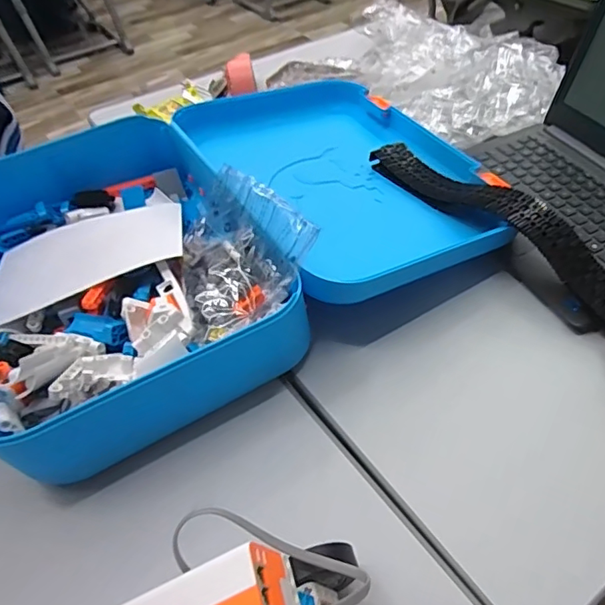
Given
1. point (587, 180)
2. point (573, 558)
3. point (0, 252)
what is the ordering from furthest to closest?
point (0, 252) > point (587, 180) > point (573, 558)

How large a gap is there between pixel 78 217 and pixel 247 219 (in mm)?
256

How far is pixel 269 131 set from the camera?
73.6 cm

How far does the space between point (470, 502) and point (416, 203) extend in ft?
1.155

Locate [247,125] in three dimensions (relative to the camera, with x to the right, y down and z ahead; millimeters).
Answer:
(-65, -228, 719)

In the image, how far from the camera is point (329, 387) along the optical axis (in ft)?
1.540

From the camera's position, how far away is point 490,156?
655mm

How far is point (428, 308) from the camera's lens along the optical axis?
0.514m

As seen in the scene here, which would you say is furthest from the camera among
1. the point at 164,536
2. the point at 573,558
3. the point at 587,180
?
the point at 587,180

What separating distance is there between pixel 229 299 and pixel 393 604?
291mm

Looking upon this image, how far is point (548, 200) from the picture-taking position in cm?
58.9

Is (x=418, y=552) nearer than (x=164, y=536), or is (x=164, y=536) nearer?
(x=418, y=552)

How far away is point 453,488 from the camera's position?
15.33 inches

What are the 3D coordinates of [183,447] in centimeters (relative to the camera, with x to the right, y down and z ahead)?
(-10.3, 13.1, 45.2)

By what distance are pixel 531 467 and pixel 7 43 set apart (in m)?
2.616

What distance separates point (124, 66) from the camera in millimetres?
2490

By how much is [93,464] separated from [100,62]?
2.482m

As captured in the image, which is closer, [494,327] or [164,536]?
[164,536]

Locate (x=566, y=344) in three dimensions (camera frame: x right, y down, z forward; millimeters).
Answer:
(260, 41, 452)

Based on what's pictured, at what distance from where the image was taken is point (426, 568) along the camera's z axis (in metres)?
0.339

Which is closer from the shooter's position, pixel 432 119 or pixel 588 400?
pixel 588 400

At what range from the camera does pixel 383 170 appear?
2.116 ft

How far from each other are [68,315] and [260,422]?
229 millimetres
